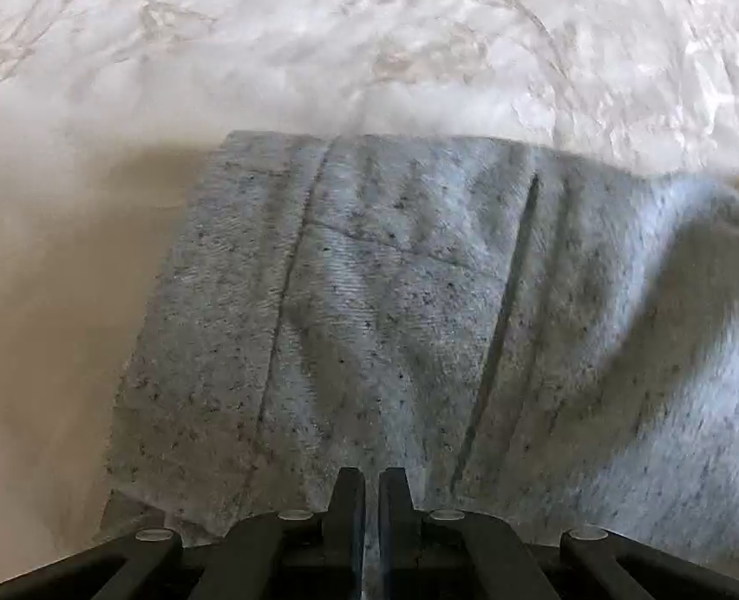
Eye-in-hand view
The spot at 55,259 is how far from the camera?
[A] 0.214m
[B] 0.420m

[A]

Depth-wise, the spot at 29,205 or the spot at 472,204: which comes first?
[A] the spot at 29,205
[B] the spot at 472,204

[B]

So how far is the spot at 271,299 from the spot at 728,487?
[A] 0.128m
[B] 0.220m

[A]

